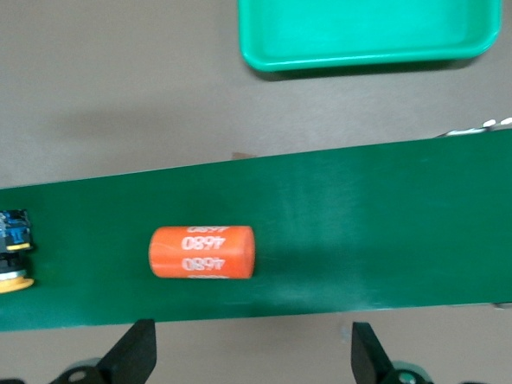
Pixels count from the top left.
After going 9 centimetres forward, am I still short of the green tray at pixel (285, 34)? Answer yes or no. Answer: Yes.
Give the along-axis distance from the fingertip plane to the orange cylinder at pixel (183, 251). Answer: Estimated 12.2 centimetres.
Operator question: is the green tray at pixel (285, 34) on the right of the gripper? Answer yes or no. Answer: Yes.
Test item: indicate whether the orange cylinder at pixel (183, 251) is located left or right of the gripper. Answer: Hmm, left.
